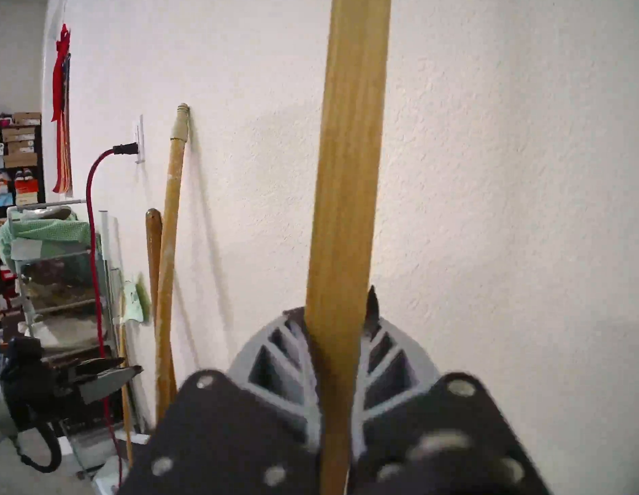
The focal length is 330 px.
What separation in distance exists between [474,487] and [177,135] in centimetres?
63.1

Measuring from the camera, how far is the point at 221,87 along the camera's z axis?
19.76 inches

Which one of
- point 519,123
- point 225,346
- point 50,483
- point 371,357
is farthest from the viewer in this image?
point 50,483

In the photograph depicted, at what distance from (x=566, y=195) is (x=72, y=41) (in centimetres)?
210.4

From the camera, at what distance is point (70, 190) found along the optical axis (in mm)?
1582

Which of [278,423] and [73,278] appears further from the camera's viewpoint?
[73,278]

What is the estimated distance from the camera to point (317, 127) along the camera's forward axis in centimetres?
37.8

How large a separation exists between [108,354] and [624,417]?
1487 millimetres

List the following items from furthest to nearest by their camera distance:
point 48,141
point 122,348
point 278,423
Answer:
1. point 48,141
2. point 122,348
3. point 278,423

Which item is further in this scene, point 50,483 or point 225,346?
point 50,483

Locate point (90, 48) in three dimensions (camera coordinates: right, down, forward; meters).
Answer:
(-0.901, -0.765, 1.102)

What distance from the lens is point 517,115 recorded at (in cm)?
23.4

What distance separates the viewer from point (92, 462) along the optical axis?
114.7cm

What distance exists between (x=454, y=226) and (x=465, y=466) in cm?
25.8

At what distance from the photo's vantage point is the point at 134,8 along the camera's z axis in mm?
736

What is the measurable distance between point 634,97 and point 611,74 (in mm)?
23

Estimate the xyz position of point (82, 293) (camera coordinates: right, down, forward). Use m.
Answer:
(-0.868, 0.173, 1.140)

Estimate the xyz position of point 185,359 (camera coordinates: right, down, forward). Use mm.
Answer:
(-317, 265, 773)

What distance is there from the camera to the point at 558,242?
23.1cm

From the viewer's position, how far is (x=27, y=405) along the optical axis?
1.102ft

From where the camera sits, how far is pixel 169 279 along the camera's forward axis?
0.564 meters

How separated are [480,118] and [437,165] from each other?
54 mm

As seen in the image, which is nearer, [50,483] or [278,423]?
[278,423]
